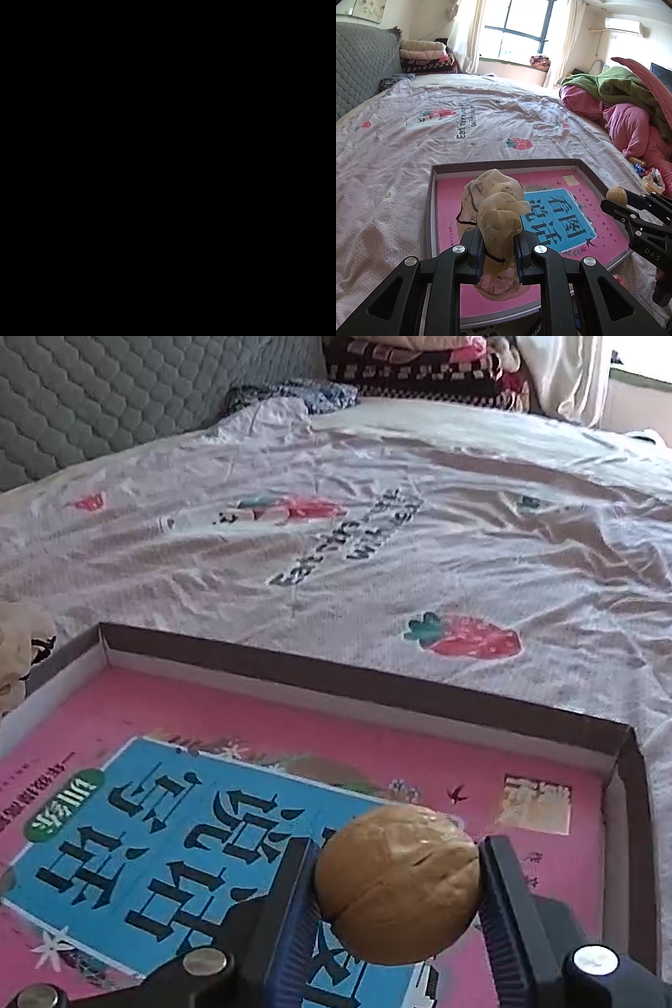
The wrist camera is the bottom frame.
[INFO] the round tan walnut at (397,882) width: 3.2 centimetres
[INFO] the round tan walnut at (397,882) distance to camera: 10.0 centimetres
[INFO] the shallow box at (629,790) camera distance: 22.6 centimetres
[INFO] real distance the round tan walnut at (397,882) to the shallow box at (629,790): 15.9 centimetres
